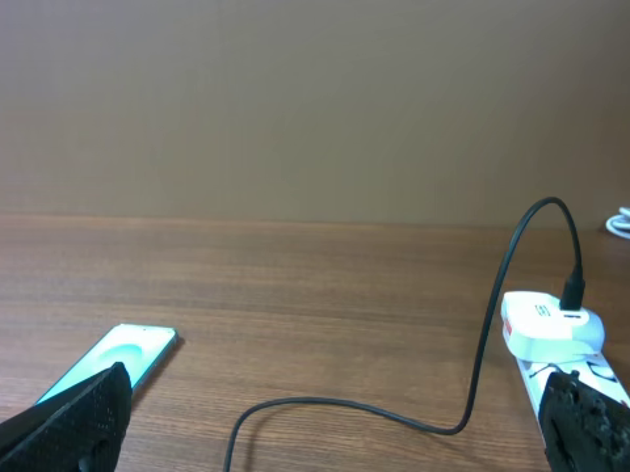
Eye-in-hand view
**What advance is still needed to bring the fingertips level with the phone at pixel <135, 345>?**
About 23.2 cm.

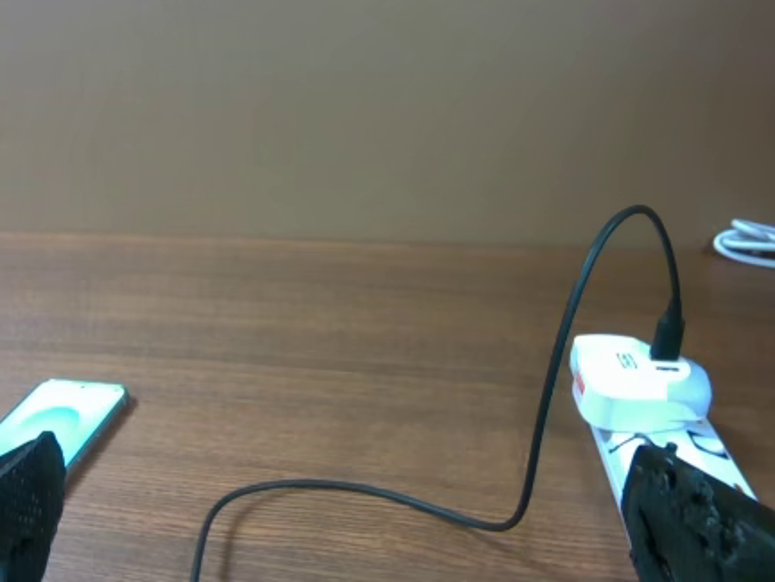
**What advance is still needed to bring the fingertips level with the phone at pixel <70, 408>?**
About 23.2 cm.

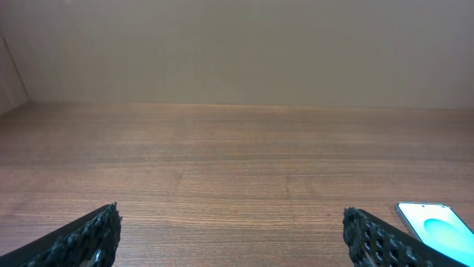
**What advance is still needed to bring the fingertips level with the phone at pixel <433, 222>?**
About 15.0 cm.

